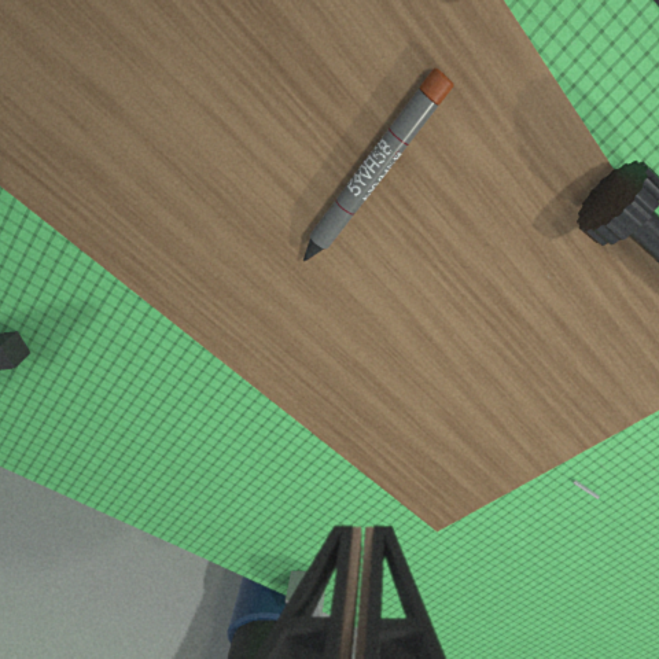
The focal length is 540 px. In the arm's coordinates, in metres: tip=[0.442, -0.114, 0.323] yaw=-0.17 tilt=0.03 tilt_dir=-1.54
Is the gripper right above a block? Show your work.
Block: at (3, 350)
Spot straight below the gripper: (390, 180)
Error right in the picture ≈ -0.263 m
Error up in the picture ≈ -0.114 m
Picture right, in the arm's axes = (cos(yaw), sin(yaw)) = (cos(-0.17), sin(-0.17)) = (0.986, -0.169)
Picture up, in the arm's axes = (-sin(yaw), cos(yaw)) = (0.169, 0.986)
Move = error right · picture right + error up · picture up = -0.263 · (0.986, -0.169) + (-0.114) · (0.169, 0.986) = (-0.279, -0.068) m
Goal = tip + move = (0.442, -0.114) + (-0.279, -0.068) = (0.163, -0.182) m
Distance to move = √((-0.279)² + (-0.068)²) = 0.287 m
Lined up (within 0.02 m)? 0.287 ≥ 0.02, so no
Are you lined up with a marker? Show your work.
Marker: at (379, 161)
Spot straight below the gripper: (390, 180)
Error right in the picture ≈ -0.006 m
Error up in the picture ≈ 0.015 m
Picture right, in the arm's axes = (cos(yaw), sin(yaw)) = (cos(-0.17), sin(-0.17)) = (0.986, -0.169)
Picture up, in the arm's axes = (-sin(yaw), cos(yaw)) = (0.169, 0.986)
Move = error right · picture right + error up · picture up = -0.006 · (0.986, -0.169) + 0.015 · (0.169, 0.986) = (-0.003, 0.016) m
Goal = tip + move = (0.442, -0.114) + (-0.003, 0.016) = (0.439, -0.098) m
Distance to move = √((-0.003)² + 0.016²) = 0.016 m
Lined up (within 0.02 m)? 0.016 < 0.02, so yes
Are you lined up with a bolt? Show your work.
Bolt: at (626, 213)
Spot straight below the gripper: (390, 180)
Error right in the picture ≈ 0.126 m
Error up in the picture ≈ -0.003 m
Picture right, in the arm's axes = (cos(yaw), sin(yaw)) = (cos(-0.17), sin(-0.17)) = (0.986, -0.169)
Picture up, in the arm's axes = (-sin(yaw), cos(yaw)) = (0.169, 0.986)
Move = error right · picture right + error up · picture up = 0.126 · (0.986, -0.169) + (-0.003) · (0.169, 0.986) = (0.124, -0.024) m
Goal = tip + move = (0.442, -0.114) + (0.124, -0.024) = (0.566, -0.138) m
Distance to move = √(0.124² + (-0.024)²) = 0.126 m
Lined up (within 0.02 m)? 0.126 ≥ 0.02, so no
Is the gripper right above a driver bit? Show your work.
Driver bit: at (585, 489)
Spot straight below the gripper: (390, 180)
Error right in the picture ≈ 0.166 m
Error up in the picture ≈ -0.262 m
Picture right, in the arm's axes = (cos(yaw), sin(yaw)) = (cos(-0.17), sin(-0.17)) = (0.986, -0.169)
Picture up, in the arm's axes = (-sin(yaw), cos(yaw)) = (0.169, 0.986)
Move = error right · picture right + error up · picture up = 0.166 · (0.986, -0.169) + (-0.262) · (0.169, 0.986) = (0.119, -0.286) m
Goal = tip + move = (0.442, -0.114) + (0.119, -0.286) = (0.561, -0.400) m
Distance to move = √(0.119² + (-0.286)²) = 0.310 m
Lined up (within 0.02 m)? 0.310 ≥ 0.02, so no
